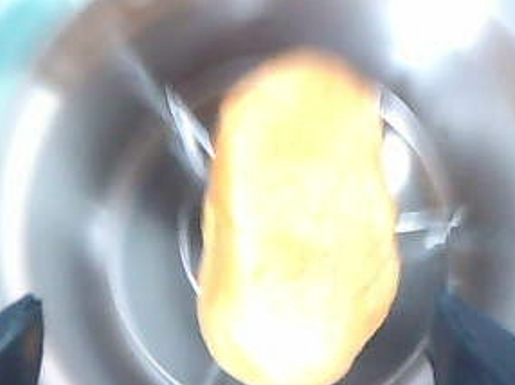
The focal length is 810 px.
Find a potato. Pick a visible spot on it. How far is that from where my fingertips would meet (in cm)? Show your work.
Where the fingertips would meet: at (238, 319), depth ≈ 12.3 cm
Potato: at (299, 252), depth ≈ 19.6 cm
Ahead = object depth - fingertip depth = 19.6 - 12.3 = 7.3 cm
Right of the fingertips ≈ 1.5 cm
Down from the fingertips ≈ 0.1 cm
Distance = sqrt(ahead^2 + right^2 + down^2) = sqrt(7.3^2 + 1.5^2 + 0.1^2) = 7.5 cm
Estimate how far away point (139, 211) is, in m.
0.256
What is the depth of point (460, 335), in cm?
10.4
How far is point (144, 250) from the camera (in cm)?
25.1
